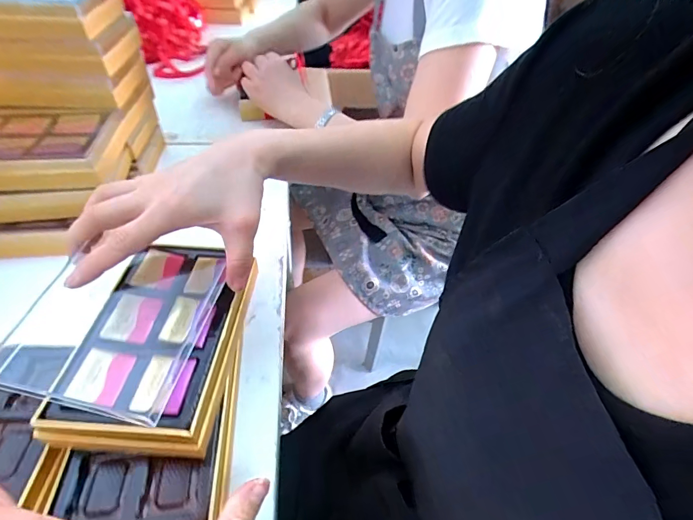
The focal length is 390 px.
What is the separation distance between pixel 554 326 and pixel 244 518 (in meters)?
0.19

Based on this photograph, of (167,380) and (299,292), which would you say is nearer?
(167,380)

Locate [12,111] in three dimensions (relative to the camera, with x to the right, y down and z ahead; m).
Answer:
(-0.375, -0.167, 0.436)

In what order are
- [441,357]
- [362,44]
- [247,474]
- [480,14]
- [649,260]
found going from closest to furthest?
[649,260] < [441,357] < [247,474] < [480,14] < [362,44]

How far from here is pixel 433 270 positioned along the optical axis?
0.72m

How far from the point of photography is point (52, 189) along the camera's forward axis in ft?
1.27

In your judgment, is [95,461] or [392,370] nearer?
[95,461]

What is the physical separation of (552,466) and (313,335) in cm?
56.9

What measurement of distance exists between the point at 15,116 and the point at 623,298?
1.908 feet

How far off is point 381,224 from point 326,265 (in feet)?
2.25

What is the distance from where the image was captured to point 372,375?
1.15m

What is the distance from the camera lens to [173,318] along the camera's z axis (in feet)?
0.95

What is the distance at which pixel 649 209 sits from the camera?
15.7 centimetres

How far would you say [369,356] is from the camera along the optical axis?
118.2 cm

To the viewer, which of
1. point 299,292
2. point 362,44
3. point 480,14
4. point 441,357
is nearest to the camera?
point 441,357

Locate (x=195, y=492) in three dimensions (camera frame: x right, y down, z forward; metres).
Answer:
(-0.098, 0.150, 0.250)

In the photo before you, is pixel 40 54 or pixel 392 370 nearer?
pixel 40 54

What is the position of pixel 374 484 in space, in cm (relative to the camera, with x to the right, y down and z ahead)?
(2.6, 21.4, 37.0)

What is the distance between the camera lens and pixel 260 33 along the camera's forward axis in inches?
26.85

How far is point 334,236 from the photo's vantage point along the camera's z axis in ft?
2.66

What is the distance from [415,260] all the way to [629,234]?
0.56 metres

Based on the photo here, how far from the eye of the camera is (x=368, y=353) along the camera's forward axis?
1183 millimetres

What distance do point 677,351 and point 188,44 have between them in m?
0.99
